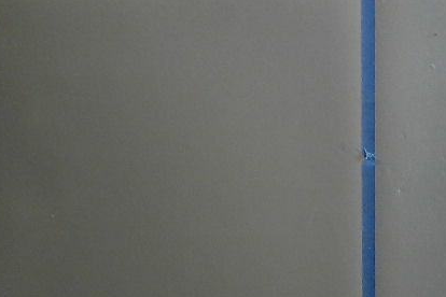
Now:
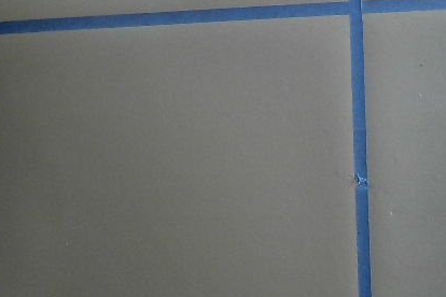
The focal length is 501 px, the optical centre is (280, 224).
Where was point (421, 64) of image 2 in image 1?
[436, 32]
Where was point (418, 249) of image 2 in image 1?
[425, 229]
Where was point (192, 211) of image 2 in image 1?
[187, 184]
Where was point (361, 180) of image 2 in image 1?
[368, 155]
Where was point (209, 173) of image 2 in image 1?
[207, 144]
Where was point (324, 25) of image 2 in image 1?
out of view
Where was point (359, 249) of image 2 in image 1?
[364, 228]
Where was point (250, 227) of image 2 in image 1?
[249, 203]
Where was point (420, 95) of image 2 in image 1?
[433, 66]
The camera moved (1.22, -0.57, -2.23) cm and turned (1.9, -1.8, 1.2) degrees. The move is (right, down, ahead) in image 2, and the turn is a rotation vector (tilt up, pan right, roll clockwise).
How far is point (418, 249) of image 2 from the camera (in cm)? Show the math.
Match in image 1: (425, 229)
Lens distortion: small
Without the rotation = (425, 229) rotated by (-1.9, 1.8, -1.2) degrees = (443, 243)
Shift in x = 443 - 418 = 25 px
Pixels from centre = 443 - 280 = 163 px
Depth = (focal length * move right - pixels from centre * move ahead) / shift = (501 * 1.22 - 163 * (-2.23)) / 25 = (611.22 - (-363.49)) / 25 = 974.71 / 25 = 39.0 cm
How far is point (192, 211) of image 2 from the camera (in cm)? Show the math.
Match in image 1: (187, 184)
Lens distortion: small
Without the rotation = (187, 184) rotated by (-1.9, 1.8, -1.2) degrees = (203, 203)
Shift in x = 203 - 192 = 11 px
Pixels from centre = 203 - 280 = -77 px
Depth = (focal length * move right - pixels from centre * move ahead) / shift = (501 * 1.22 - (-77) * (-2.23)) / 11 = (611.22 - 171.71) / 11 = 439.51 / 11 = 40.0 cm
